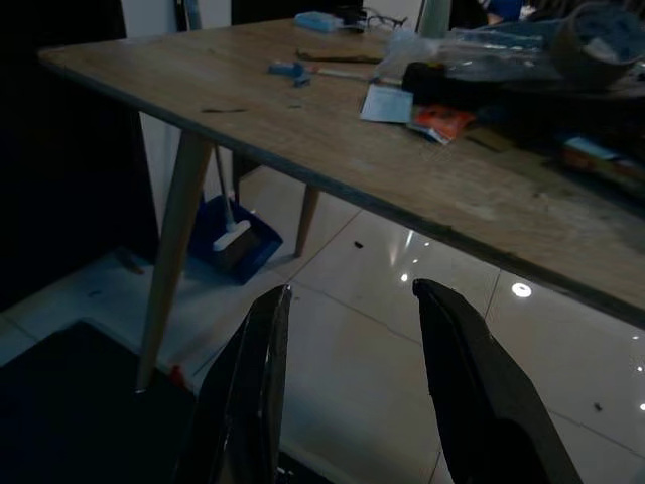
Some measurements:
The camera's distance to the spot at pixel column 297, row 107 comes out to 18.8 inches.
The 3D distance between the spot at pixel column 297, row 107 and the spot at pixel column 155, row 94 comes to 6.1 inches.
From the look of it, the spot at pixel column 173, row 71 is 20.4 inches from the camera.
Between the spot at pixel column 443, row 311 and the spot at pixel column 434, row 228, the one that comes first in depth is the spot at pixel column 443, row 311.
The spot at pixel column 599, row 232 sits 13.3 inches from the camera.
